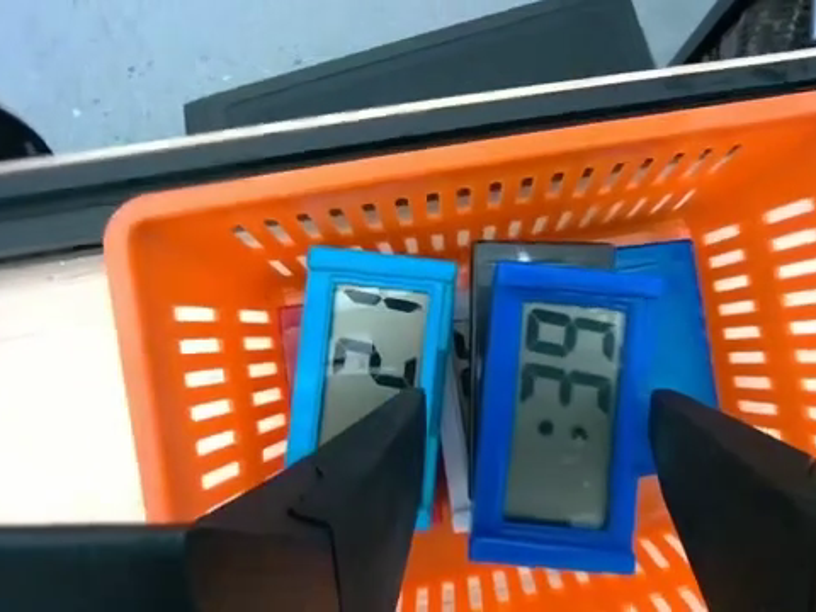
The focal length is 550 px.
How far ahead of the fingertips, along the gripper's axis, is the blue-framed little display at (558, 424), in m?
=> 0.007 meters.
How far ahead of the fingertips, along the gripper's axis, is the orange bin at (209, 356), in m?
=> 0.015 meters.
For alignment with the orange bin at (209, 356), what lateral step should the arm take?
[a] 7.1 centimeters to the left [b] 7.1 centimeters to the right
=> [a]
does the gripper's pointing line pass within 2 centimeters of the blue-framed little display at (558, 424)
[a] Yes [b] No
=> [a]
